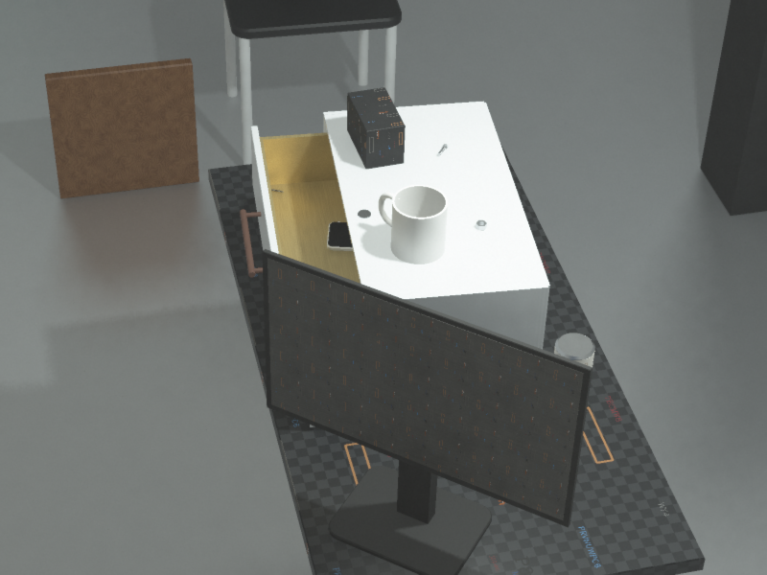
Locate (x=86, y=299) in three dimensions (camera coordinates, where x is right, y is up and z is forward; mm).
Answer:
(-729, -29, 4137)

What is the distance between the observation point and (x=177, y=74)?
168.17 inches

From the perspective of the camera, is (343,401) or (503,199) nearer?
(343,401)

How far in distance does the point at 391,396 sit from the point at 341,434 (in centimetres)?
14.7

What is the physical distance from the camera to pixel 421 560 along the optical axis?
2.568 m

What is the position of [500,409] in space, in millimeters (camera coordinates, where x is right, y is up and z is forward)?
(166, -173, 2378)

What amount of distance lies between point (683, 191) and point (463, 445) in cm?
223.6

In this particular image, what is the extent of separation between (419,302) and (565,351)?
0.297 meters

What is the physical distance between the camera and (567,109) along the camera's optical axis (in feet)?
15.778

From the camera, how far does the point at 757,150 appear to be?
4.321 m

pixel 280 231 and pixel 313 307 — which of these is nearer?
pixel 313 307

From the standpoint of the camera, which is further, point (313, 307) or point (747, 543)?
point (747, 543)

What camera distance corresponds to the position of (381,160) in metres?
2.858

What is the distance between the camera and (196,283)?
13.759ft

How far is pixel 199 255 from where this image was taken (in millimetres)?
4276

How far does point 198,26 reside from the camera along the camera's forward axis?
5100mm

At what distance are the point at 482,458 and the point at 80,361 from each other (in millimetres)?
1740
